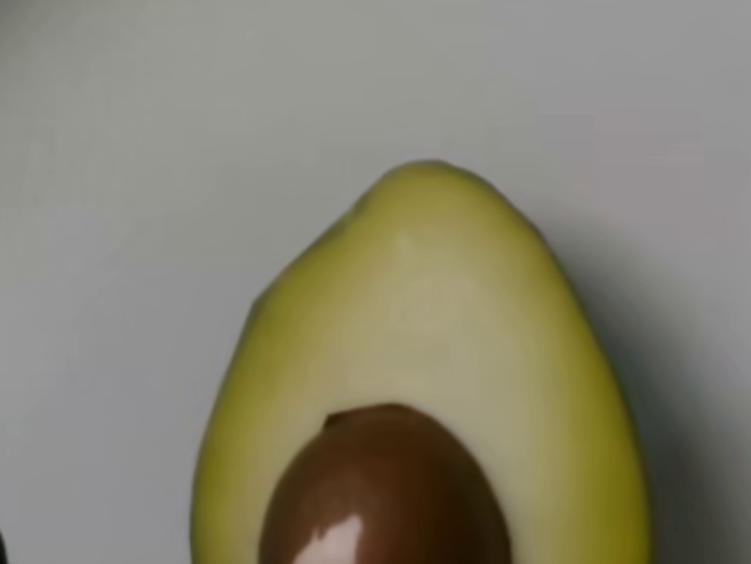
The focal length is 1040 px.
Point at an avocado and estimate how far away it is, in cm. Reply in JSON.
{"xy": [419, 522], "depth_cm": 13.7}
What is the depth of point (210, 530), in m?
0.157
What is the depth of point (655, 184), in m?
0.171
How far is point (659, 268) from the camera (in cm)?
17.5
